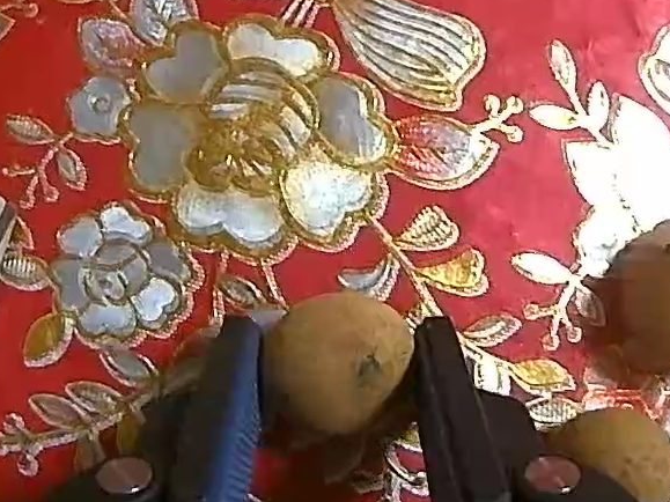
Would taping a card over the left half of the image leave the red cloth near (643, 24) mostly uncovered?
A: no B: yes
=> B
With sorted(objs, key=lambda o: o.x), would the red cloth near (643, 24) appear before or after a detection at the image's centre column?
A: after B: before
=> A
